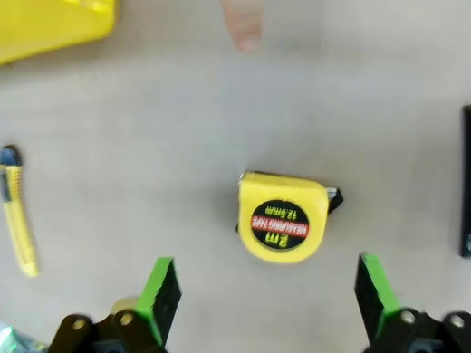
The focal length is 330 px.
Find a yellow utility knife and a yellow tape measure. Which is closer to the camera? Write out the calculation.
Yellow utility knife: pixel (7, 157), depth ≈ 24.8 cm
Yellow tape measure: pixel (283, 211), depth ≈ 21.0 cm
Depths: 21.0 < 24.8
Answer: yellow tape measure
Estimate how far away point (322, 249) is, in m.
0.24
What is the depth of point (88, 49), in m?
0.22
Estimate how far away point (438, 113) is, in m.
0.20
